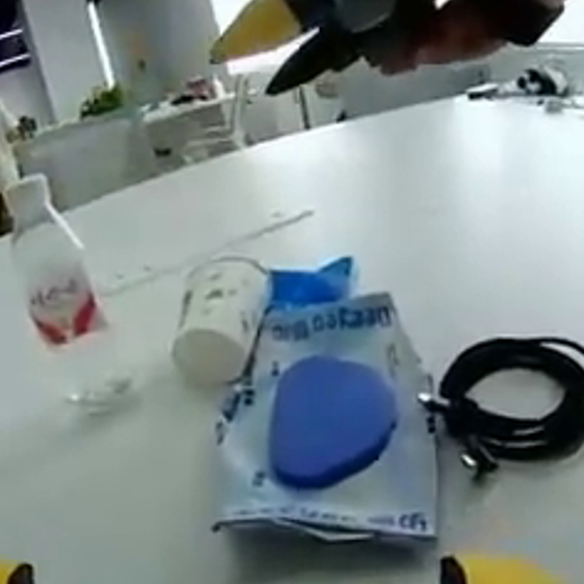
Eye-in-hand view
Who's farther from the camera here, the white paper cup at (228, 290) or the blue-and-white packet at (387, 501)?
the white paper cup
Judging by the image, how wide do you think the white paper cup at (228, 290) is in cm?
~5.5cm
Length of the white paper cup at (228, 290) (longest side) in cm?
~9.7cm
